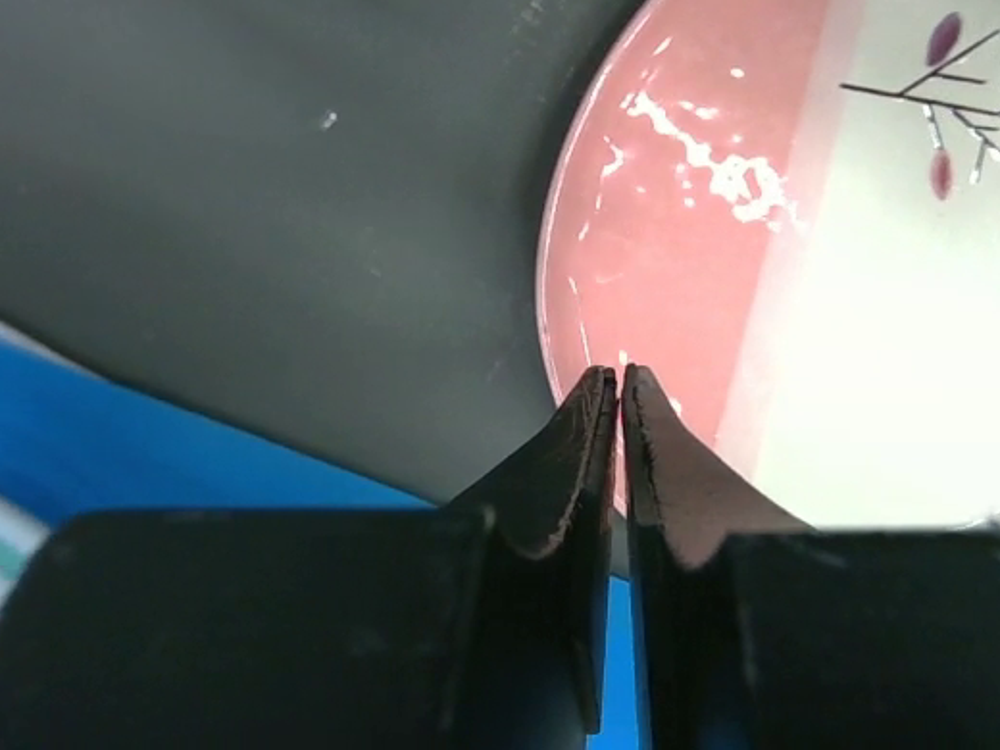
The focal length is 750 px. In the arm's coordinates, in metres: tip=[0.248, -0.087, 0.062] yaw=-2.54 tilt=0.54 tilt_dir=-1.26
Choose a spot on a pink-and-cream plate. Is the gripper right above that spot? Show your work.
Pink-and-cream plate: at (883, 187)
Spot straight below the gripper: (594, 314)
Offset right in the image ≈ 0.075 m
Offset up in the image ≈ 0.028 m
Image right, in the arm's axes = (cos(yaw), sin(yaw)) = (cos(-2.54), sin(-2.54)) = (-0.824, -0.566)
Image up, in the arm's axes = (-sin(yaw), cos(yaw)) = (0.566, -0.824)
Move = offset right · image right + offset up · image up = 0.075 · (-0.824, -0.566) + 0.028 · (0.566, -0.824) = (-0.046, -0.066) m
Target = tip + move = (0.248, -0.087) + (-0.046, -0.066) = (0.202, -0.153) m
Length of the move = √((-0.046)² + (-0.066)²) = 0.080 m
Lined up (within 0.02 m)? 0.080 ≥ 0.02, so no
